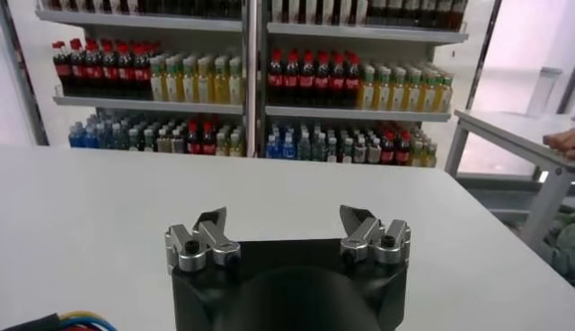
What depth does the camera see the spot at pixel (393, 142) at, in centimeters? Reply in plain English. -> The spot at pixel (393, 142) has a depth from the camera of 143.7 cm.
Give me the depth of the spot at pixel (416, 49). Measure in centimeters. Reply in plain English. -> The spot at pixel (416, 49) is at a depth of 158.9 cm.
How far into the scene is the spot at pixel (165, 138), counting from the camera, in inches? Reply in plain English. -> The distance between the lens and the spot at pixel (165, 138) is 56.1 in.
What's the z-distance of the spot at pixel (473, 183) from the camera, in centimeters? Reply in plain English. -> The z-distance from the camera to the spot at pixel (473, 183) is 219.3 cm.
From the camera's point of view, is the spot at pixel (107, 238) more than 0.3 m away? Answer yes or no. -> yes
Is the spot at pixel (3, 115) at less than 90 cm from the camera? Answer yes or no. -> no
